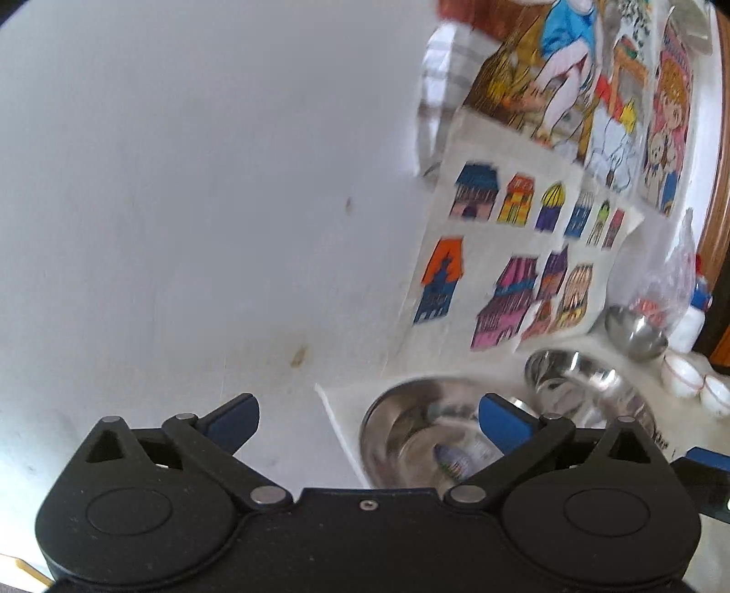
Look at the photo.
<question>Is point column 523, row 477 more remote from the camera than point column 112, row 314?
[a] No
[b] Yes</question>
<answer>a</answer>
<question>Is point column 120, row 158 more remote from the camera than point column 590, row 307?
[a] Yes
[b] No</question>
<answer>b</answer>
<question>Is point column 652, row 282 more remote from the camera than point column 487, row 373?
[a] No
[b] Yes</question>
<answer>b</answer>
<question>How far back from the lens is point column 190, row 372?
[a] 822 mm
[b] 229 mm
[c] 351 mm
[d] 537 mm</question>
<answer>b</answer>
